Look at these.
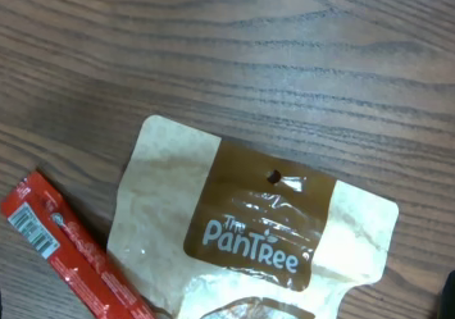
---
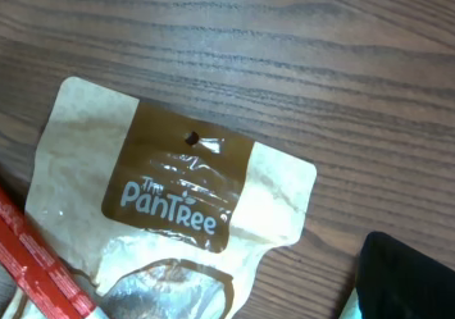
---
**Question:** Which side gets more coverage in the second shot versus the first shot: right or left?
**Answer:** right

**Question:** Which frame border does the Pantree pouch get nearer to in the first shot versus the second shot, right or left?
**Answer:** right

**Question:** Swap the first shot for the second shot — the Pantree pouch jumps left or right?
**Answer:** left

